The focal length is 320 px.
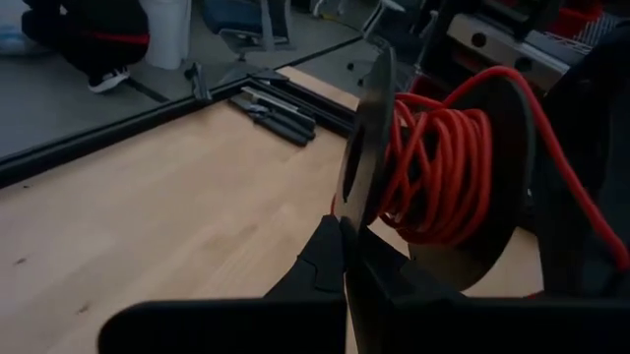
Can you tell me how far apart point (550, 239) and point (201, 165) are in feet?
1.213

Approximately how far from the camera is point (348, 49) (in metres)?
3.619

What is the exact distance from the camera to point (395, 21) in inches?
103.36

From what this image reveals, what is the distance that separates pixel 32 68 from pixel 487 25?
8.146 feet

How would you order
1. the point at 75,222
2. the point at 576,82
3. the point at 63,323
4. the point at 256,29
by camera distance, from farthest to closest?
1. the point at 256,29
2. the point at 75,222
3. the point at 63,323
4. the point at 576,82

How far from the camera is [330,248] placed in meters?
0.081

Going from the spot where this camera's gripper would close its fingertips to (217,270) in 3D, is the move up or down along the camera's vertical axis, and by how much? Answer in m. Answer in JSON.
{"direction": "down", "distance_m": 0.065}

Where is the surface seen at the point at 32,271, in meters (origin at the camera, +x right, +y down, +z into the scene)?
(-0.225, 0.073, 0.250)

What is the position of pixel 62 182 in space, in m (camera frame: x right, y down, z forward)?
(-0.261, 0.003, 0.322)

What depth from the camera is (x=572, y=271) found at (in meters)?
0.088

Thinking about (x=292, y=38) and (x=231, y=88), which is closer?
(x=231, y=88)

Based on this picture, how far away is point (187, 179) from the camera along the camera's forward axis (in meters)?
0.373

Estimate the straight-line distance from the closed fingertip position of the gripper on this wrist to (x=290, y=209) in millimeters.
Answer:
273

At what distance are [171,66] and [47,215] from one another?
2250mm

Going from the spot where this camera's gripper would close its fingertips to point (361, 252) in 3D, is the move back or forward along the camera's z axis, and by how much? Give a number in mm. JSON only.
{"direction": "back", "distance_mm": 30}

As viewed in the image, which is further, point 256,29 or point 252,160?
point 256,29

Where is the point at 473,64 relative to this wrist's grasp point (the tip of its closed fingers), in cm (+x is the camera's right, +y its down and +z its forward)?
(6.6, -7.5, 4.5)

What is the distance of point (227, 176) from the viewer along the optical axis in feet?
1.292

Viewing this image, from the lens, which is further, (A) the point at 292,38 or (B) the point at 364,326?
(A) the point at 292,38

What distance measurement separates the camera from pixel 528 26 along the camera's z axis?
0.138 meters

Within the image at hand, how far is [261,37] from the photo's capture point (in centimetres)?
184.0

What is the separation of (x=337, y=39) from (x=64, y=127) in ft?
9.815

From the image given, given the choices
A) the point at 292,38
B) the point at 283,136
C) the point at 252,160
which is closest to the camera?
the point at 252,160

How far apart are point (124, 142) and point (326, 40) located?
11.804 ft

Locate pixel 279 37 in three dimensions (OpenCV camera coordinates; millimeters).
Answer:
(-227, -848, 1895)

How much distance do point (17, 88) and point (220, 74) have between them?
1.107m

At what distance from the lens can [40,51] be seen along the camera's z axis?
2000mm
